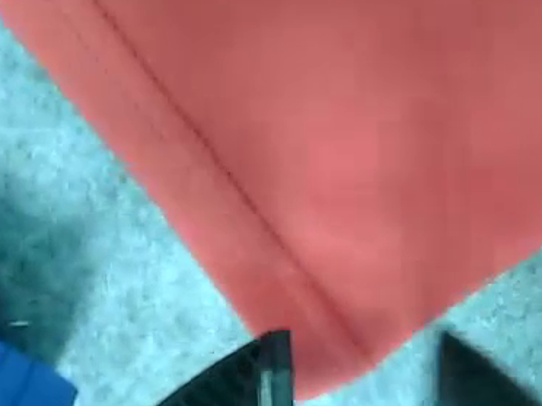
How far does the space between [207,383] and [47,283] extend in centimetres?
6.4

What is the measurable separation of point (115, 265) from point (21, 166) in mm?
30

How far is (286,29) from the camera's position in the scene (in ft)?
0.430

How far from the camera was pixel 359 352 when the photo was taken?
0.150 meters

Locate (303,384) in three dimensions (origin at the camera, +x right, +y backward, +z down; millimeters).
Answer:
(7, -149, 42)

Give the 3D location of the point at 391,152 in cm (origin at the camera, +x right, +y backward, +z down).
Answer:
(2.6, -14.0, -1.1)

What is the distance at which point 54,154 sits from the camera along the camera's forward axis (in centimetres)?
14.7

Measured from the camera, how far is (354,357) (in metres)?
0.149

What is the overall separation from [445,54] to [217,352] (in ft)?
0.299

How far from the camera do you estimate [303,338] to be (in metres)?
0.146

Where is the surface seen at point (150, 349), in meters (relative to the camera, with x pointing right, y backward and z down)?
(-0.030, -0.168, 0.037)

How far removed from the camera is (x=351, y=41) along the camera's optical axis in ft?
0.434

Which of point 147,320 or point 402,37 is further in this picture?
point 147,320

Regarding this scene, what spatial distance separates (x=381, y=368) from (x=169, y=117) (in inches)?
3.36

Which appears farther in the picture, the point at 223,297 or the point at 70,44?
the point at 223,297

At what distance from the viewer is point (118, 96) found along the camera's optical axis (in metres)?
0.133

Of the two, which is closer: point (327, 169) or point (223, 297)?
point (327, 169)

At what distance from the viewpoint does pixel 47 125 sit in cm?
14.4

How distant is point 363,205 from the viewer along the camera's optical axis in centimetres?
14.3

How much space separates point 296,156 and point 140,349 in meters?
0.067

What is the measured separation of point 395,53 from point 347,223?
0.037 m
